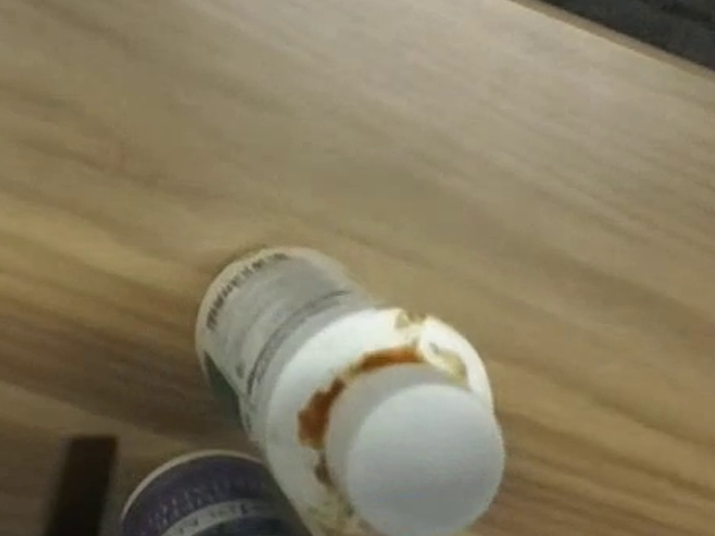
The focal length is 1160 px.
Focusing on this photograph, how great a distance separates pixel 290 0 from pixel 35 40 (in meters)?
0.06

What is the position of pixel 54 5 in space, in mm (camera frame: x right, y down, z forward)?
(-65, -57, 247)

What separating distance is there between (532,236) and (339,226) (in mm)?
48

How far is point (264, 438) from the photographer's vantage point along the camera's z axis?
0.21 metres

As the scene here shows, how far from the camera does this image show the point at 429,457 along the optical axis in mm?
189

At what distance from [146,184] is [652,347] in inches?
5.27

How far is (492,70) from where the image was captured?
0.28 m

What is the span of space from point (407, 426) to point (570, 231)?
0.382 ft

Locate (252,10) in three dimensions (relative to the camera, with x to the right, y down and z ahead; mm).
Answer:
(-24, -57, 260)

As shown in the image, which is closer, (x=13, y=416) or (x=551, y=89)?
(x=13, y=416)

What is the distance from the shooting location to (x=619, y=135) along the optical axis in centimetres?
28.9

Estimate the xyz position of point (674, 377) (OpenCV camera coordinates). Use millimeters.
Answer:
(79, 28, 305)

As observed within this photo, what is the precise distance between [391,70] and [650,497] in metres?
0.13

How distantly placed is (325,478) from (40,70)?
0.11 m

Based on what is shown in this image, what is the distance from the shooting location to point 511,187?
0.28m

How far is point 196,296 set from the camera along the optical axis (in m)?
0.27

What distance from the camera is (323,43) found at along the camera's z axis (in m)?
0.27

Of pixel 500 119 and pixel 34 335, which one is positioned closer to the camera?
pixel 34 335

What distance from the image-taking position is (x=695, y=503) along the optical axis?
1.029ft

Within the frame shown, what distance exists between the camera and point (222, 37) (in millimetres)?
259
